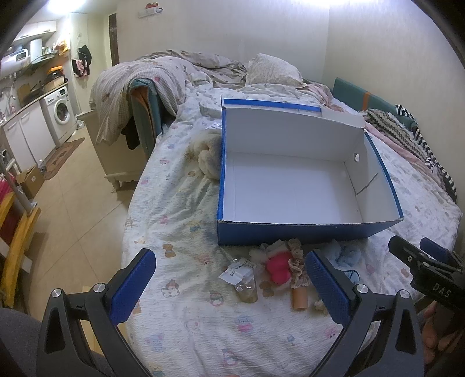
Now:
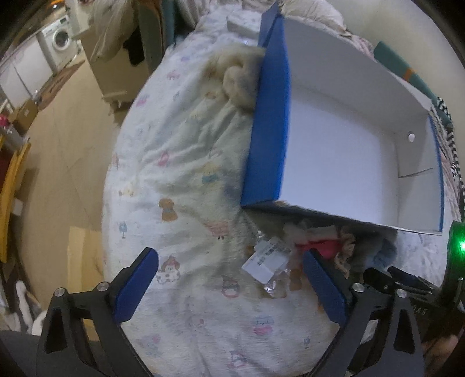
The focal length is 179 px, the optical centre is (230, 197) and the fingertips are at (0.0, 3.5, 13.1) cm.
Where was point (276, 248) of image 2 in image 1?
[243, 265]
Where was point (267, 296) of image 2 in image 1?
[244, 301]
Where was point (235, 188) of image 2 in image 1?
[213, 233]
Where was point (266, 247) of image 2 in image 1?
[236, 265]
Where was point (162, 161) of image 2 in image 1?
[163, 221]
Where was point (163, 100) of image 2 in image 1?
[159, 180]
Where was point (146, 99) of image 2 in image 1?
[147, 180]
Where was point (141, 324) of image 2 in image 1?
[149, 325]
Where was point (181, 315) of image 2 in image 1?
[180, 318]
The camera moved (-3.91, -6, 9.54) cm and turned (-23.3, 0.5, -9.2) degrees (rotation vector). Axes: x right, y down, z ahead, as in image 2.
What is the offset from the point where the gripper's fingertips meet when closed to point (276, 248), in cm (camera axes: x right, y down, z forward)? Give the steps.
Match in image 1: (243, 265)
Lens distortion: small
With the camera's turn undone = (243, 265) rotated by (23.3, -0.5, 9.2) degrees = (236, 190)
Disparity in y = 190 - 248 = -58 px
Pixels from centre = 190 - 197 = -7 px
Depth = (focal length × move down - pixels from centre × move ahead) / disparity = (179 × (-6) - (-7) × 9.54) / (-58) = (-1074 - (-66.78)) / (-58) = -1007.22 / (-58) = 17.4 cm
Right of the camera ≈ 4.7 cm
Down from the camera ≈ 5.3 cm
From the fingertips = (right, down, depth) - fingertips = (4.7, 5.3, 17.4) - (0.0, 3.5, 13.1) = (4.7, 1.8, 4.3) cm
Between the fingers? no
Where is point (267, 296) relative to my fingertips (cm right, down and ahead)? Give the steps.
Match in image 1: (244, 301)
Lens distortion: large, but it mostly cancels out here
With the camera's turn undone = (244, 301) rotated by (23.3, -0.5, 9.2) degrees = (231, 219)
Disparity in y = 219 - 296 = -77 px
Pixels from centre = 219 - 197 = 22 px
Depth = (focal length × move down - pixels from centre × move ahead) / disparity = (179 × (-6) - 22 × 9.54) / (-77) = (-1074 - 209.88) / (-77) = -1283.88 / (-77) = 16.7 cm
Right of the camera ≈ 3.9 cm
Down from the camera ≈ 10.6 cm
From the fingertips = (right, down, depth) - fingertips = (3.9, 10.6, 16.7) - (0.0, 3.5, 13.1) = (3.9, 7.1, 3.6) cm
Between the fingers? no
